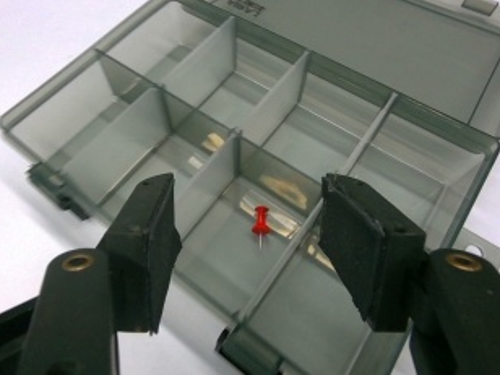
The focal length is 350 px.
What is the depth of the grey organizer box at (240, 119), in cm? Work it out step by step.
Actual size ≈ 19.5 cm
Edges: (93, 46), (459, 228)
Apparent size = √((459 − 93)² + (228 − 46)²) = 409 px
Depth = focal length × actual size / apparent size = 350 × 19.5 / 409 = 16.7 cm
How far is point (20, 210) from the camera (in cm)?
19.2
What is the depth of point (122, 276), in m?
0.073
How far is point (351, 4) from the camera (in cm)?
25.5
